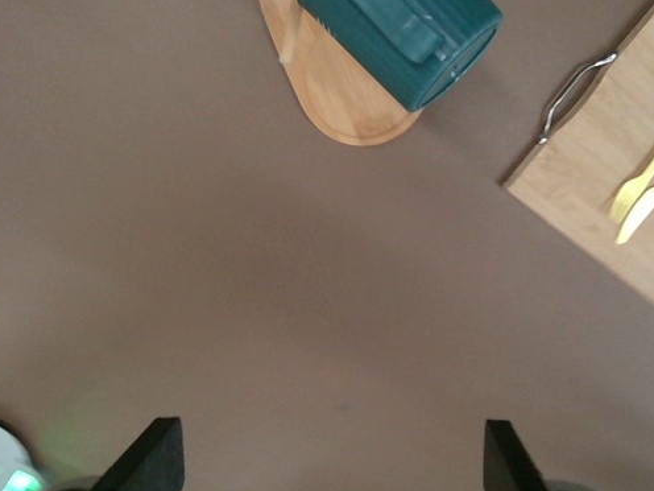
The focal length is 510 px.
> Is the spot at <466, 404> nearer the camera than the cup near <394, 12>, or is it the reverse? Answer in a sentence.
Looking at the spot at <466, 404> and the cup near <394, 12>, what sits nearer the lens is the cup near <394, 12>.
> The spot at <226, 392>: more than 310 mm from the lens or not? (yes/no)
Yes
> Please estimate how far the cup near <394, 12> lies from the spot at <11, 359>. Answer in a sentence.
In the real scene, the cup near <394, 12> and the spot at <11, 359> are separated by 63.0 cm, point to point.
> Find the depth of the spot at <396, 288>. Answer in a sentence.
Along the camera's viewing axis, the spot at <396, 288> is 62.4 cm out.
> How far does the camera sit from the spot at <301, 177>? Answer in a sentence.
In this image, the depth of the spot at <301, 177> is roughly 56.6 cm.
